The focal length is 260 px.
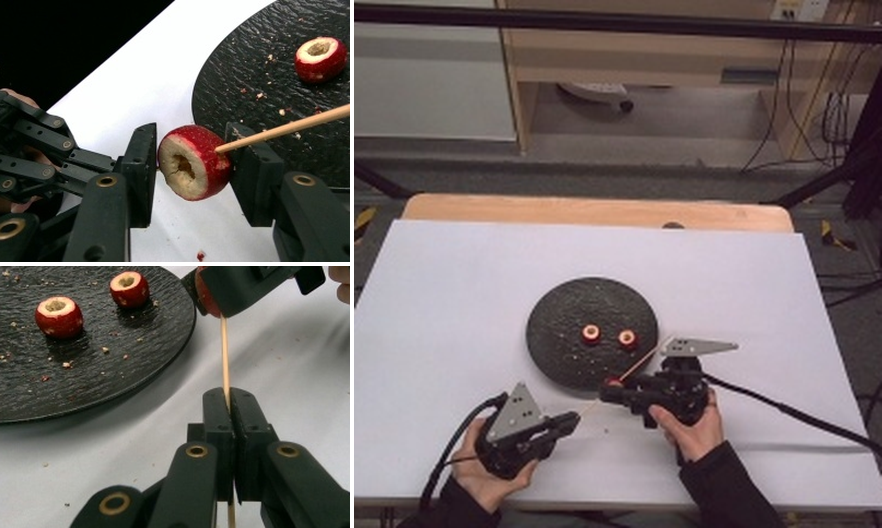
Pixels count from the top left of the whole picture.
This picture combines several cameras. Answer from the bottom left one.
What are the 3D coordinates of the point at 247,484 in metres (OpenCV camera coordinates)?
(0.022, 0.026, 0.076)

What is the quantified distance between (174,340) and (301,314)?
14.1 centimetres

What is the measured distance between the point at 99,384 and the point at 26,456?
54 millimetres

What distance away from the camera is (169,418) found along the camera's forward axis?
0.533 feet

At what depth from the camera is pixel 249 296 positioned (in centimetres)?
10.8

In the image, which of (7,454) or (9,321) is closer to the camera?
(7,454)

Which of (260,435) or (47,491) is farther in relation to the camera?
(47,491)

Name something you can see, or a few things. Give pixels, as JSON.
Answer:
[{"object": "wooden skewer", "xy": [223, 353]}]

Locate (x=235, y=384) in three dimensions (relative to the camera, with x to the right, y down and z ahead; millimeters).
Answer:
(43, -8, 180)

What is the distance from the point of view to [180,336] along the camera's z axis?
0.181 metres

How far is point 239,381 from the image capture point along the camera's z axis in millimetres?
182

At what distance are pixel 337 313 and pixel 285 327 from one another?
0.064 metres

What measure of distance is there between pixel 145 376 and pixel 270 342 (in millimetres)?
116

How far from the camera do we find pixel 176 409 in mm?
167

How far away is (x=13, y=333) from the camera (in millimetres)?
200

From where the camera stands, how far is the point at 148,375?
0.504 feet

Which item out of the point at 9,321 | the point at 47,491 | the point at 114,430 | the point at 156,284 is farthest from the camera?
the point at 156,284

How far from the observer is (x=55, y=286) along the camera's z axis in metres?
0.243
